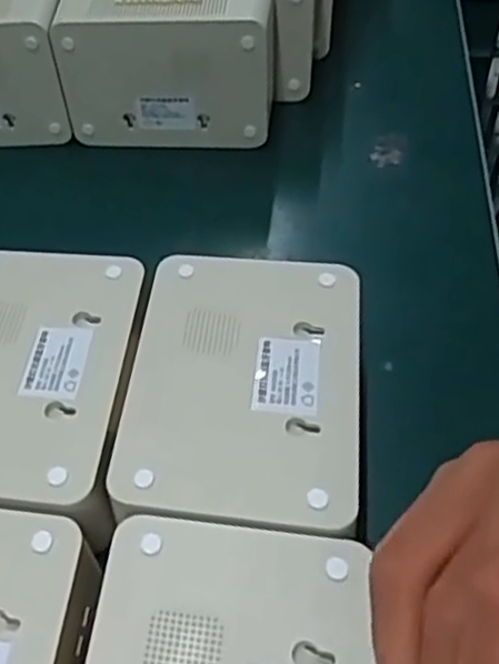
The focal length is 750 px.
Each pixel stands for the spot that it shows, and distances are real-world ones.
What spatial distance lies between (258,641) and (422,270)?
0.816 feet

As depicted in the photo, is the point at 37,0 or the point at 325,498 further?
the point at 37,0

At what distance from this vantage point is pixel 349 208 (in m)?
0.490

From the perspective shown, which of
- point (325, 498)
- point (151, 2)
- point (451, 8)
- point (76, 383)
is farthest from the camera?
point (451, 8)

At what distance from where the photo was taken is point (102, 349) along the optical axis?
0.358 metres

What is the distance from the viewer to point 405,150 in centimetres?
51.3

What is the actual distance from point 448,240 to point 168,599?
27.9 cm

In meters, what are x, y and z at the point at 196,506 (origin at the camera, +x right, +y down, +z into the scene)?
(-0.022, 0.070, 0.311)

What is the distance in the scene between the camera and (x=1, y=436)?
1.078 feet

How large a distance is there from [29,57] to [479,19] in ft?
1.441

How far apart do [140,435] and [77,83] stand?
271 mm

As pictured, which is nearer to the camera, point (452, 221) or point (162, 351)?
point (162, 351)

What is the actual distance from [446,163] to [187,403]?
26.8 centimetres

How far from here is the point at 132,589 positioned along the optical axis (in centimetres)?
29.1

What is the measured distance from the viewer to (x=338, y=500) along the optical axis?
0.312m

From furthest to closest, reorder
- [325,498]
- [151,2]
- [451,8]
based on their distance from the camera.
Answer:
[451,8] → [151,2] → [325,498]

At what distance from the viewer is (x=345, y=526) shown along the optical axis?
306 mm

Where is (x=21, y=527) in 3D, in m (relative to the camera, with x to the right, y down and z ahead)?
(-0.093, 0.079, 0.303)

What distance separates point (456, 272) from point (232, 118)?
0.177 m

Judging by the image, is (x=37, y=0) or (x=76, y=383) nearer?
(x=76, y=383)

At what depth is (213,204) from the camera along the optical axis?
1.652ft

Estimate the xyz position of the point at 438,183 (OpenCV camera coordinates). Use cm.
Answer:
(12.0, -9.6, 49.6)

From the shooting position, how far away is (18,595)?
0.945 ft
